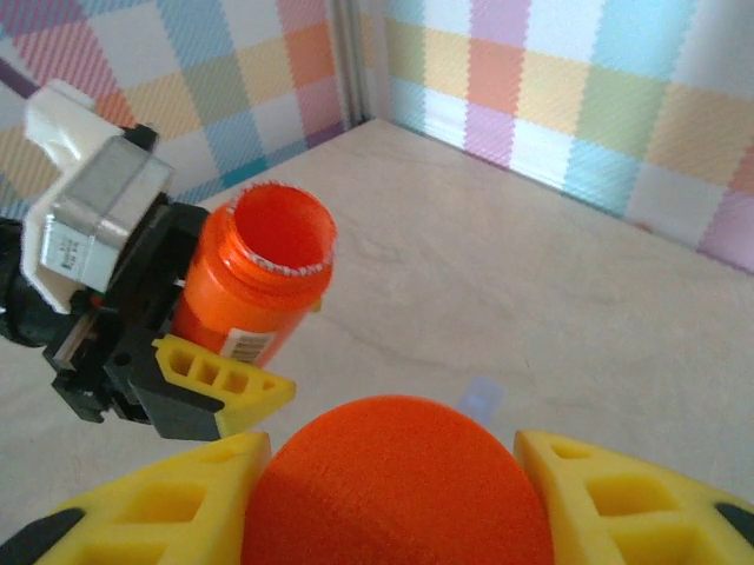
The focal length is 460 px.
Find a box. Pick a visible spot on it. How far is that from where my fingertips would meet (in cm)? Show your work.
Where the fingertips would meet: pixel (378, 458), depth ~ 9.3 cm
Box: pixel (480, 394), depth ~ 41.7 cm
Ahead = object depth - fingertip depth = 41.7 - 9.3 = 32.4 cm
Right of the fingertips ~ 9.6 cm
Down from the fingertips ~ 6.5 cm
Total distance = sqrt(ahead**2 + right**2 + down**2) = sqrt(32.4**2 + 9.6**2 + 6.5**2) = 34.4 cm
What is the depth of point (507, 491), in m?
0.069
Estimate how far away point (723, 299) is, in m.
0.464
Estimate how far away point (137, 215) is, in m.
0.149
